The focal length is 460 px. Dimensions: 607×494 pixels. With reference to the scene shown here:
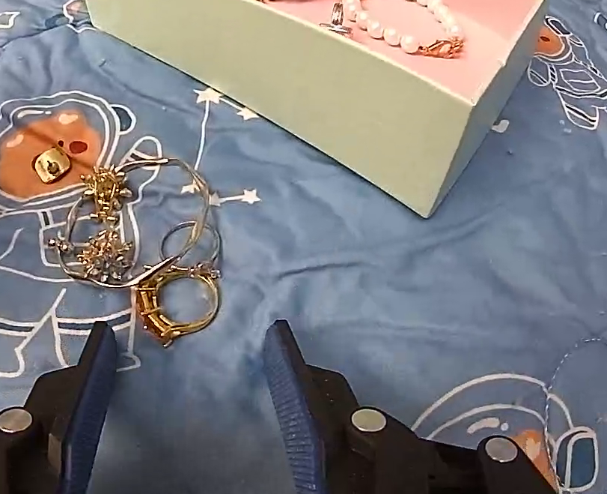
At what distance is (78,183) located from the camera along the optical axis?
0.485 feet

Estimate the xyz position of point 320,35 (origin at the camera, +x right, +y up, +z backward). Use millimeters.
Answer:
(7, 61, -127)

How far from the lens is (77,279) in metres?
0.128

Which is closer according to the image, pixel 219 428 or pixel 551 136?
pixel 219 428

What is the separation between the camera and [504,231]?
155 mm

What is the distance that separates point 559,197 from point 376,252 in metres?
0.088

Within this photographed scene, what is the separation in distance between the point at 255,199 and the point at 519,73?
0.137 metres

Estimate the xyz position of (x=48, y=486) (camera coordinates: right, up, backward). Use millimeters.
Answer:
(-39, -41, -60)

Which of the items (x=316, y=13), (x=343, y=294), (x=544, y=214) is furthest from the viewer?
(x=316, y=13)

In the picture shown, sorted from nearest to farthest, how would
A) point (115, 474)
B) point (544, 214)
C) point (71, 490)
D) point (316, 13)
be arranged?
point (71, 490) < point (115, 474) < point (544, 214) < point (316, 13)

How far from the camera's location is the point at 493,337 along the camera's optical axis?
135 mm

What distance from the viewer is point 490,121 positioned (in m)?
0.162

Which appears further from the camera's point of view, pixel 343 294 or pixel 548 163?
pixel 548 163

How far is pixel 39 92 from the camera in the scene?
0.171 metres

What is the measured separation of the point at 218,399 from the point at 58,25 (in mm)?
212

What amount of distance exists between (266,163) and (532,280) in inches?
4.09

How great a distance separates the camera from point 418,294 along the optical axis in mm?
140

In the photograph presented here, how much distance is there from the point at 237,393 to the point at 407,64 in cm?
16.2

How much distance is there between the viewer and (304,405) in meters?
0.090

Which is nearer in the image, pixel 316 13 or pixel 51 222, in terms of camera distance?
pixel 51 222

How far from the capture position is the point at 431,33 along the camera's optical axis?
21.8 cm

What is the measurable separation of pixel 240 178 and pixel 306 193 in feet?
0.076

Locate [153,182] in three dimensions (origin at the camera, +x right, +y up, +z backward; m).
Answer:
(-0.051, 0.022, -0.151)
